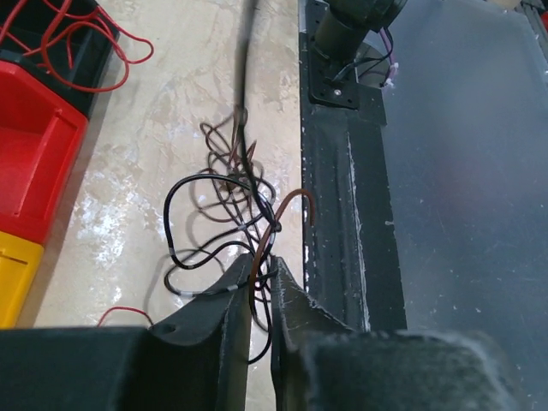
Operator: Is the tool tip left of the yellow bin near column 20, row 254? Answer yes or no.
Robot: no
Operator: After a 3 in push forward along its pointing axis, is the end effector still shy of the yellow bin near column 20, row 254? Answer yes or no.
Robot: no
